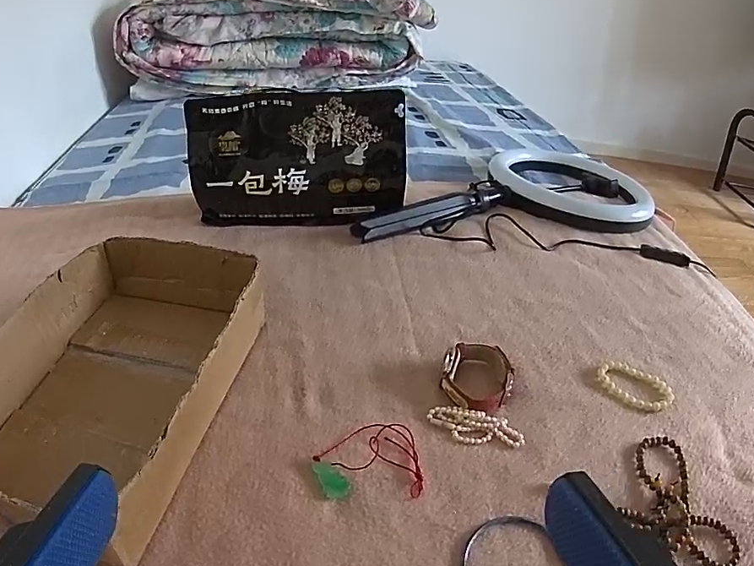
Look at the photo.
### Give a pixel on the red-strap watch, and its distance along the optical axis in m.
x=479, y=372, 0.397 meters

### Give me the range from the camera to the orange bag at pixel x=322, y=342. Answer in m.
No orange bag in view, so I can't say.

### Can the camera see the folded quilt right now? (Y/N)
Y

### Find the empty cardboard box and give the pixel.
x=105, y=375

